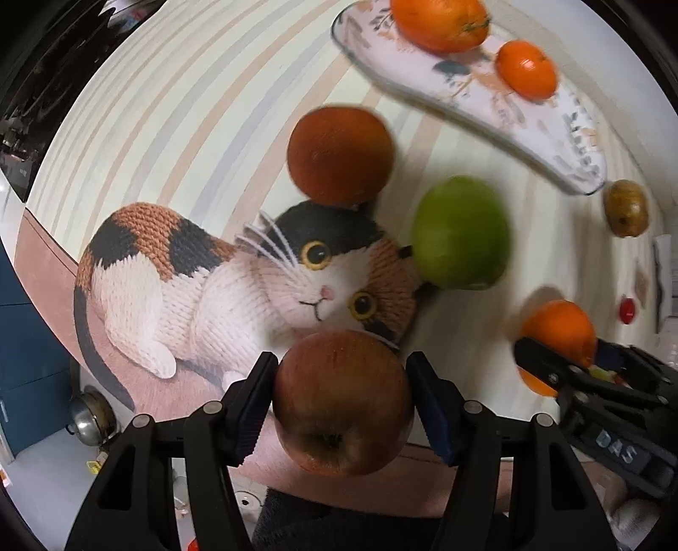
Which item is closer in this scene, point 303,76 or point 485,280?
point 485,280

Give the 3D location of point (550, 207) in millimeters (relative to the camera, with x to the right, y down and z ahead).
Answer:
(171, -65, 153)

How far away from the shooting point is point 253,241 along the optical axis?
0.468ft

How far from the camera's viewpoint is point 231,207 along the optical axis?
0.466 ft

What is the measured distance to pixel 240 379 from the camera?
14.1 centimetres

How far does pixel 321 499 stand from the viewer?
0.479 ft

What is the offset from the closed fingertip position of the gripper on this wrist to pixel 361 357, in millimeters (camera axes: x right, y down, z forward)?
(8, -10, -43)

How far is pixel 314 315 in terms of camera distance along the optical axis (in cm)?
14.4

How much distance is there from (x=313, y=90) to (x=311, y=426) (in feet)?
0.645

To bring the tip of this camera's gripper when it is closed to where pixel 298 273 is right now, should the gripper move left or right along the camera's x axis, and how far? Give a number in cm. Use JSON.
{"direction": "left", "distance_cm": 2.4}

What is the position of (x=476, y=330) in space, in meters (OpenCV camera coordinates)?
(0.087, 0.028, 0.150)

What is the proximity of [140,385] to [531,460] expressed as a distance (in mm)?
222

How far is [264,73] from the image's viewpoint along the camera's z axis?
14.2cm

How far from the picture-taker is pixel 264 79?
0.142 metres

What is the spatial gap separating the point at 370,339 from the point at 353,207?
0.082 meters

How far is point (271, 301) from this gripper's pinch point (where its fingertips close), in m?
0.049

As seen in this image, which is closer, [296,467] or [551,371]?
[551,371]

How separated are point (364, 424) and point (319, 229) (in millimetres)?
105

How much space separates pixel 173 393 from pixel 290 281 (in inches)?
4.52

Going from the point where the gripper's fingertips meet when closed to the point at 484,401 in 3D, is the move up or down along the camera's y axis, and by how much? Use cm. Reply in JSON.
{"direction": "down", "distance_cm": 4.5}

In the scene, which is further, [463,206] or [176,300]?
[176,300]

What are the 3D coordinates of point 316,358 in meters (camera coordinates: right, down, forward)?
(-0.008, 0.025, 0.088)

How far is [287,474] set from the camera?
0.144 meters

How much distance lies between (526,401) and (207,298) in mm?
243

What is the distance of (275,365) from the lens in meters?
0.102
